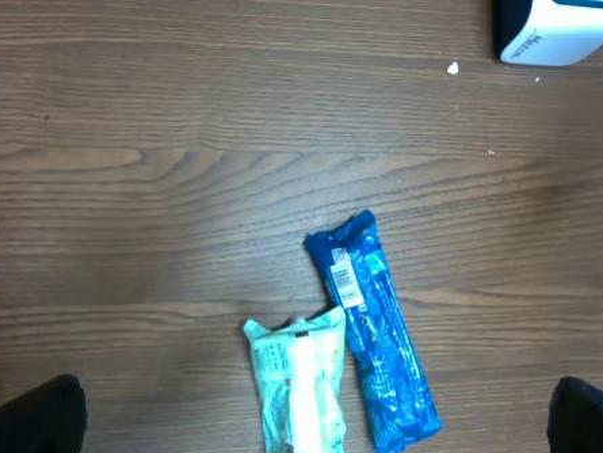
Give the along-axis distance from the fingertip plane to the blue packet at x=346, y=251. Measure in cm.
Answer: roughly 24.3 cm
What lateral offset do the fingertips have to make up to be aligned with the blue packet? Measure in cm.
Answer: 2.8 cm to the right
